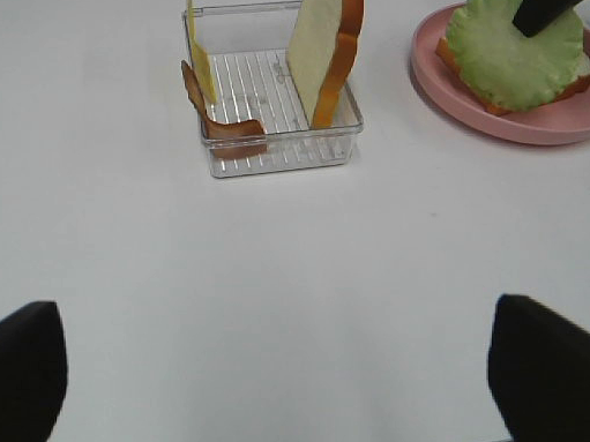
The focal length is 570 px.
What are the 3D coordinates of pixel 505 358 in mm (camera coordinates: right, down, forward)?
(42, 27, 118)

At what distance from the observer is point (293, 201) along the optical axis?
18.47 inches

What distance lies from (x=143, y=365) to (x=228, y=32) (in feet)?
1.145

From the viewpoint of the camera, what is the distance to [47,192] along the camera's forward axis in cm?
45.5

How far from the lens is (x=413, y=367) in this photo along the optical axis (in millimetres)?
389

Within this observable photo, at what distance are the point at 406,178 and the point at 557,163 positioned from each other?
0.140 m

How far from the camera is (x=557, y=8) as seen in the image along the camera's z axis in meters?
0.483

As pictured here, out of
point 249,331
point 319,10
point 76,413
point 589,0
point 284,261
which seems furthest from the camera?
point 589,0

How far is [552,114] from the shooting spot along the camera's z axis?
1.805 ft

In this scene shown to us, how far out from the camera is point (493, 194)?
19.34 inches

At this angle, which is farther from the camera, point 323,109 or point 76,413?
point 323,109

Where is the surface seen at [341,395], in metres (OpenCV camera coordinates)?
(0.029, 0.111, 0.374)

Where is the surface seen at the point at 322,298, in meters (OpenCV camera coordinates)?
(0.020, 0.056, 0.416)

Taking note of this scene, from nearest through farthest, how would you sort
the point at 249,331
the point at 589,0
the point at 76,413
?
the point at 76,413 → the point at 249,331 → the point at 589,0

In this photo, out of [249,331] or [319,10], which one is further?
[319,10]

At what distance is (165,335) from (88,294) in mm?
65

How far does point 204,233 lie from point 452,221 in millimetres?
200

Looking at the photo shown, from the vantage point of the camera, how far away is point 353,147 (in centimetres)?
51.4

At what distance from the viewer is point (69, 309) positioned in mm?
395

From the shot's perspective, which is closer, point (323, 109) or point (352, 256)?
point (352, 256)

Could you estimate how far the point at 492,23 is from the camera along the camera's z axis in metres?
0.527

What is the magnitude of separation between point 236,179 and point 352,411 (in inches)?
8.22

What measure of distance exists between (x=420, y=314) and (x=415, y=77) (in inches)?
10.77
